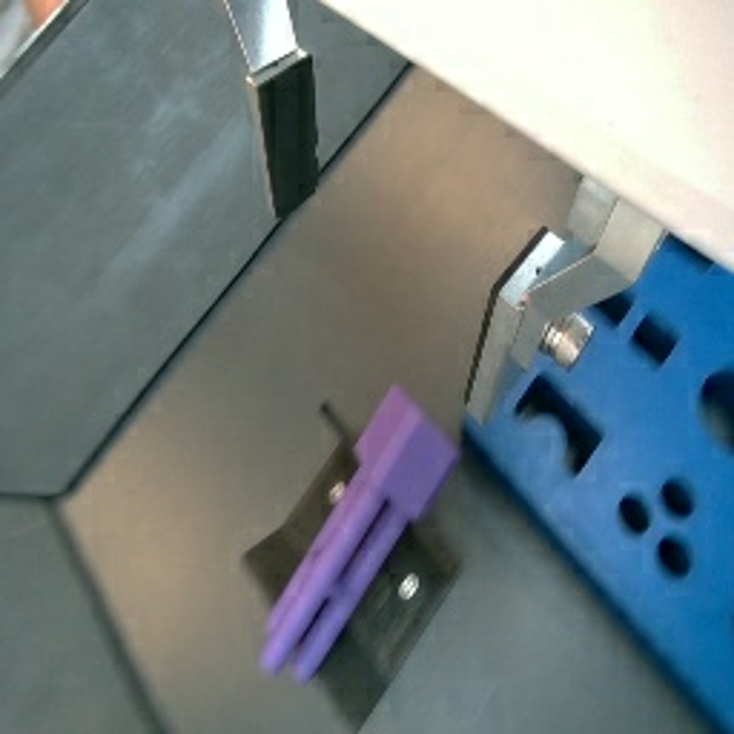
Going straight from the surface at (586, 706) to the surface at (646, 646) covers 2.0 in.
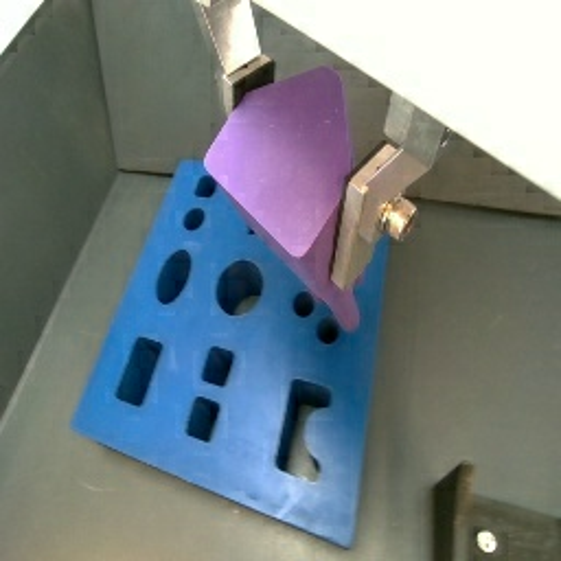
Going straight from the surface at (399, 393) to the surface at (395, 156) covers 8.8 in.
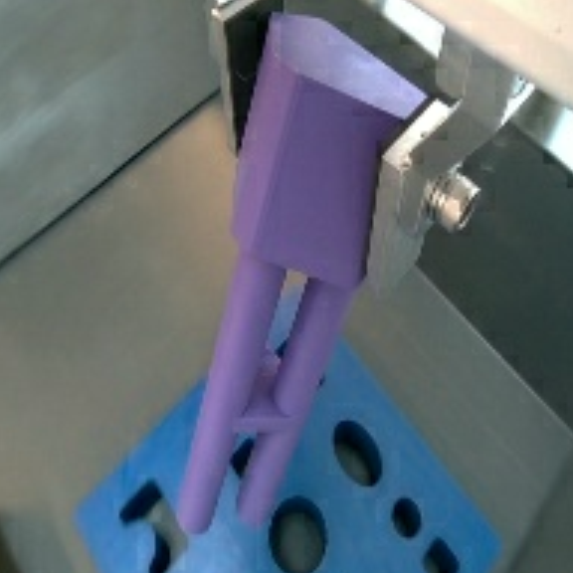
Going straight from the surface at (231, 505) to the surface at (64, 55) covers 15.6 in.
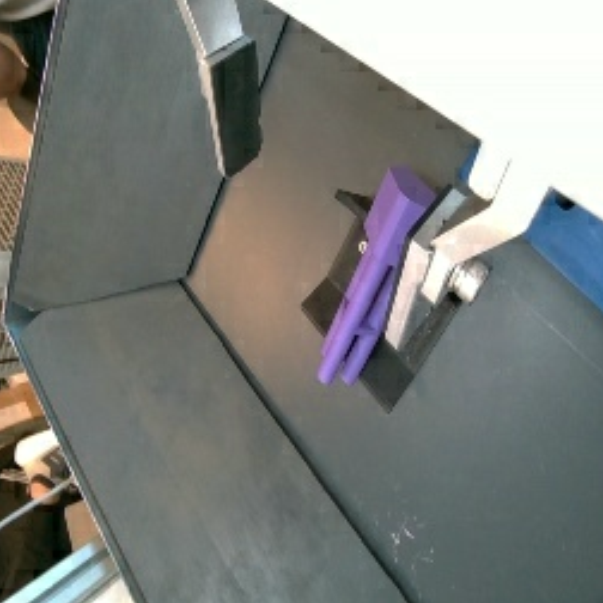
Going straight from the surface at (443, 321) to the surface at (77, 206) covers 17.4 in.
